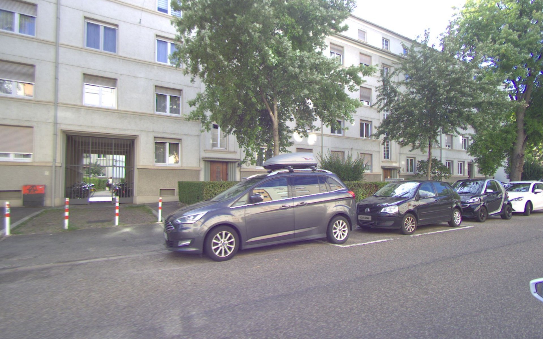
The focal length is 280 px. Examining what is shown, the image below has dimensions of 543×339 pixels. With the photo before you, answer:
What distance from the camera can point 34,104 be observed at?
13.8m

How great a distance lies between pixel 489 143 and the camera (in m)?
23.0

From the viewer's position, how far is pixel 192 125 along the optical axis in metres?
17.8

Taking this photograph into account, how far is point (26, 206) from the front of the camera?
1264 cm

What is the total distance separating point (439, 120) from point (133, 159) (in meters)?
17.2

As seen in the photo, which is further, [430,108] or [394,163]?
[394,163]

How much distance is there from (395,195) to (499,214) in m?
4.86

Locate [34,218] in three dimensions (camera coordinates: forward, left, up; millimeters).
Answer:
(9953, 8544, -1629)

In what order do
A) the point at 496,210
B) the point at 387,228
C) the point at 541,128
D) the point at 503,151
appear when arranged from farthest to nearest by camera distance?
the point at 503,151 > the point at 541,128 > the point at 496,210 > the point at 387,228

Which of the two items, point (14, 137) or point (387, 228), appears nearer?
point (387, 228)

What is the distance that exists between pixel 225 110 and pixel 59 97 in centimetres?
928

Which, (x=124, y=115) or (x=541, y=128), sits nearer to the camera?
(x=124, y=115)

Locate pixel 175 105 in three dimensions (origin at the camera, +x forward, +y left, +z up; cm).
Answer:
(1799, 634, 412)

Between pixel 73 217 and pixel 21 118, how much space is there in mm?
7169

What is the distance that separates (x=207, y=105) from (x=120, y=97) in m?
9.42

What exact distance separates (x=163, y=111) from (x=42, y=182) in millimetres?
7003

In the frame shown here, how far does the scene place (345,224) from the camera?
6.65 metres

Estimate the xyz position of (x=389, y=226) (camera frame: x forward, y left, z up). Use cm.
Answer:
(727, -304, -138)

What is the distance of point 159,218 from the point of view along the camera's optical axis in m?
10.1

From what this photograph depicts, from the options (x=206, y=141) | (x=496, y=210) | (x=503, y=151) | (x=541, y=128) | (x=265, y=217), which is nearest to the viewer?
(x=265, y=217)

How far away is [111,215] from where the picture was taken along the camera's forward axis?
11.2 m

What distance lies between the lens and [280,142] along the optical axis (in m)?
13.3

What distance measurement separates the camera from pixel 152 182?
54.1 feet
